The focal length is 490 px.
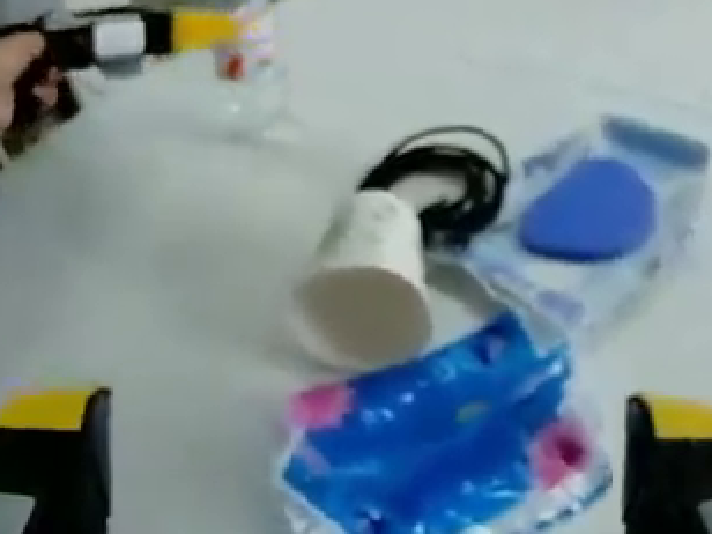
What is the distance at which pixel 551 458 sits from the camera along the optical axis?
0.650 ft

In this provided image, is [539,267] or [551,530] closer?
[551,530]

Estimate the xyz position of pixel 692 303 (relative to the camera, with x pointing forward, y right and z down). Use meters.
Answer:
(0.240, 0.196, 0.030)

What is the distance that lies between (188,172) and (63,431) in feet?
1.20

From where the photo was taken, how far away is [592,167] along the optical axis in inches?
12.50

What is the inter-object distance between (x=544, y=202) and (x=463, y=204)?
5.6 cm

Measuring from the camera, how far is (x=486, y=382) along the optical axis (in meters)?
0.23

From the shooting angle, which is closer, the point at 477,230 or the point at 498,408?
the point at 498,408

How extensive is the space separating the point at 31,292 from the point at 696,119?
23.55 inches

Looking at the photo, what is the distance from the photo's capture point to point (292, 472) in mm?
183

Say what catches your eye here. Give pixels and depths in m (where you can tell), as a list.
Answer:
- coiled black cable (440,181)
- blue snack packet (440,456): 0.189 m
- white paper cup (361,278): 0.218 m

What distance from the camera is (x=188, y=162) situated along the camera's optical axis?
0.43 meters

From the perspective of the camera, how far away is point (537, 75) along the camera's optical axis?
0.45 metres

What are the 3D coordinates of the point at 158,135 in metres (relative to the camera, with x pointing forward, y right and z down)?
(0.477, -0.211, -0.134)

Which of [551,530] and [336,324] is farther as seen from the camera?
[336,324]

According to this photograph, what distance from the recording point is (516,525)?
18.2cm

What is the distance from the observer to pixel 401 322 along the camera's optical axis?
231 millimetres

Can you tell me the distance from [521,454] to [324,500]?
8.7 cm
